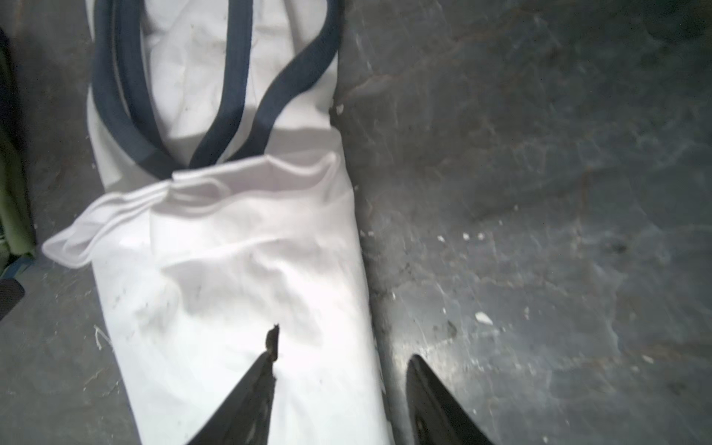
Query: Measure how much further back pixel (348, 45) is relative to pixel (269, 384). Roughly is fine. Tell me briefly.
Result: by 61 millimeters
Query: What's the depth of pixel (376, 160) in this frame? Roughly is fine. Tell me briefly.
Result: Looks like 152 millimeters.
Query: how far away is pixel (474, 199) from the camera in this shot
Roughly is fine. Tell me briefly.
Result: About 139 millimeters.
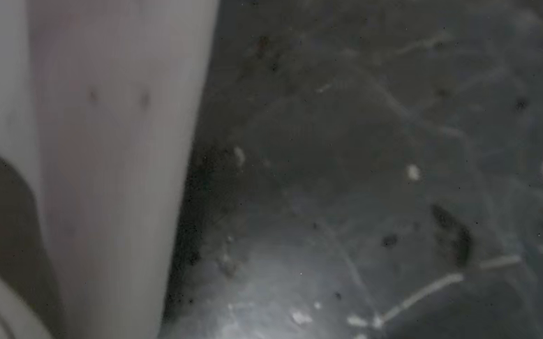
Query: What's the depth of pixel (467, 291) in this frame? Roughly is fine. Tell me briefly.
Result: Looks like 92 millimeters.
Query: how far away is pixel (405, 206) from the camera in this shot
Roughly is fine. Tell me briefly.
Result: About 92 millimeters.
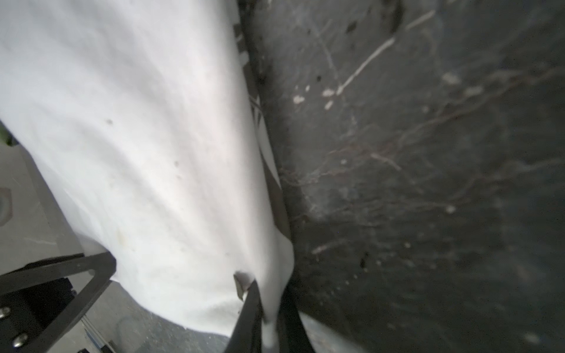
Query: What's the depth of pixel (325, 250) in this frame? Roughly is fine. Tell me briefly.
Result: Looks like 78 millimeters.
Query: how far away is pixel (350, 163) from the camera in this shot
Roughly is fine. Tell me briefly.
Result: About 65 millimeters.
